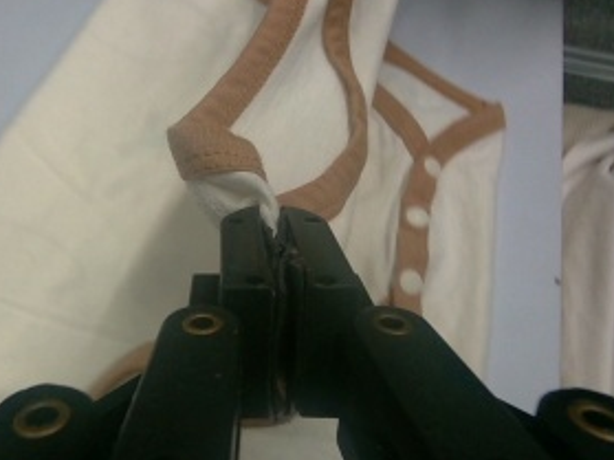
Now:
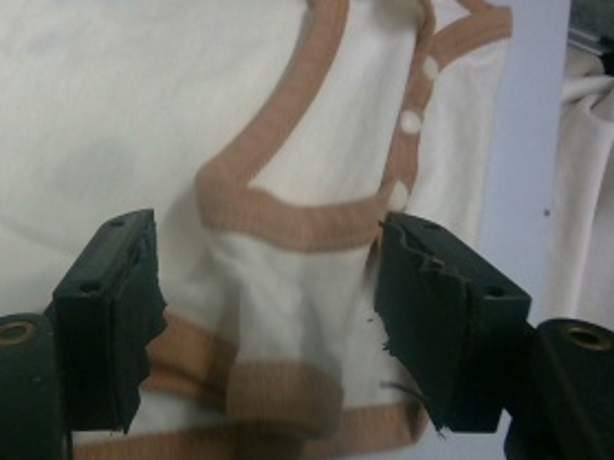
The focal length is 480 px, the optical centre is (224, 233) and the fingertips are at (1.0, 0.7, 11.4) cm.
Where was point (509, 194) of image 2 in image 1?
[518, 269]
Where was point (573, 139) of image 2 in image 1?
[592, 201]
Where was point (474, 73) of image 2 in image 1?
[473, 165]
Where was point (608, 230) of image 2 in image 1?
out of view
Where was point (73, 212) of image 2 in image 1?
[141, 312]
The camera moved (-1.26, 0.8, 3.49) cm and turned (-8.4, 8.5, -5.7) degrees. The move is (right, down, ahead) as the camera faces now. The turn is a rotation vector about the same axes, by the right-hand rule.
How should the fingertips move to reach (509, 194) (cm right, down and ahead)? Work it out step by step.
Match in image 1: (518, 269)
Lens distortion: small
With the camera's turn undone = (518, 269) rotated by (8.4, -8.5, 5.7) degrees = (426, 222)
Shift in x = 426 - 509 = -83 px
Pixels from centre = 426 - 224 = 202 px
Depth = (focal length * move right - pixels from centre * move ahead) / shift = (480 * (-1.26) - 202 * 3.49) / (-83) = (-604.8 - 704.98) / (-83) = -1309.78 / (-83) = 15.8 cm
Right of the camera = (x - centre x) * depth / focal length = (509 - 224) * 15.8 / 480 = 9.4 cm
Down from the camera = (y - centre y) * depth / focal length = (194 - 233) * 15.8 / 480 = -1.3 cm
From the fingertips = (right, down, depth) - fingertips = (9.4, -1.3, 15.8) - (1.0, 0.7, 11.4) = (8.4, -2.0, 4.4) cm
Would the fingertips close on that exact spot? no
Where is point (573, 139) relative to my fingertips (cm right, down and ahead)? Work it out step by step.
Match in image 1: (592, 201)
Lens distortion: small
With the camera's turn undone = (592, 201) rotated by (8.4, -8.5, 5.7) degrees = (499, 166)
Shift in x = 499 - 573 = -74 px
Pixels from centre = 499 - 224 = 275 px
Depth = (focal length * move right - pixels from centre * move ahead) / shift = (480 * (-1.26) - 275 * 3.49) / (-74) = (-604.8 - 959.75) / (-74) = -1564.55 / (-74) = 21.1 cm
Right of the camera ≈ 15.5 cm
Down from the camera ≈ -4.2 cm
From the fingertips = (right, down, depth) - fingertips = (15.5, -4.2, 21.1) - (1.0, 0.7, 11.4) = (14.5, -4.9, 9.7) cm
Would the fingertips close on that exact spot? no
